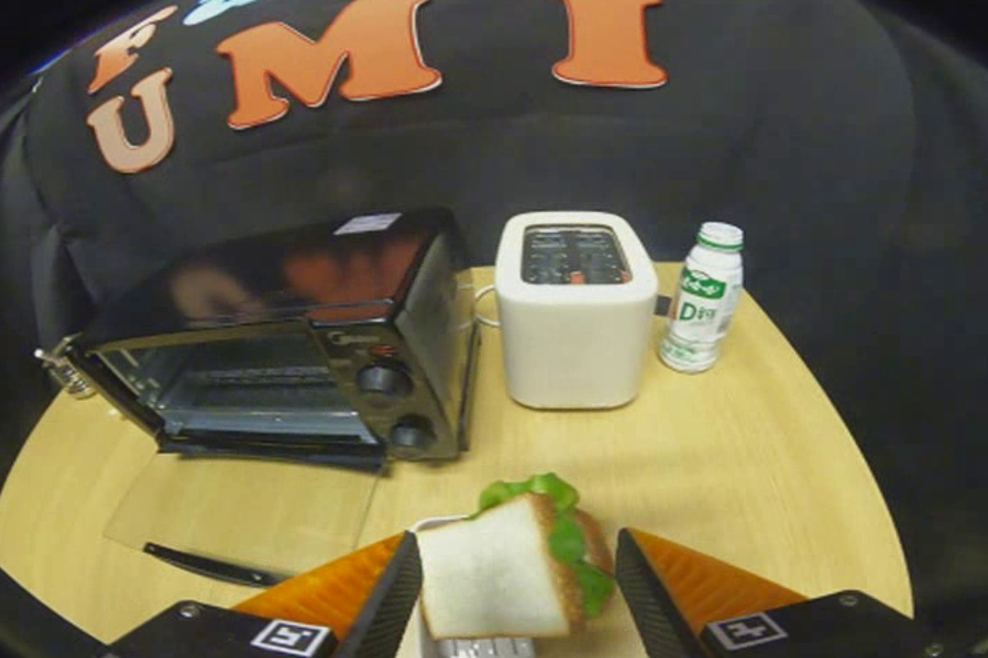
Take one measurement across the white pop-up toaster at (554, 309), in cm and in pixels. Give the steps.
True size ≈ 10.9 cm
Edges: (500, 309), (654, 309)
Size in the image = 654 − 500 = 154 px
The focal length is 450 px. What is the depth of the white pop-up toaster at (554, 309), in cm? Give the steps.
Distance from the camera = focal length × true size ÷ size in the image = 450 × 10.9 ÷ 154 = 31.9 cm
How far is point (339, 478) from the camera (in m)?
0.360
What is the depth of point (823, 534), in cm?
27.7
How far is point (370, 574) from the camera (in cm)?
11.4
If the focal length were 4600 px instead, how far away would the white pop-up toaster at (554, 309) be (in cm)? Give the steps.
Distance from the camera = focal length × true size ÷ size in the image = 4600 × 10.9 ÷ 154 = 325.6 cm
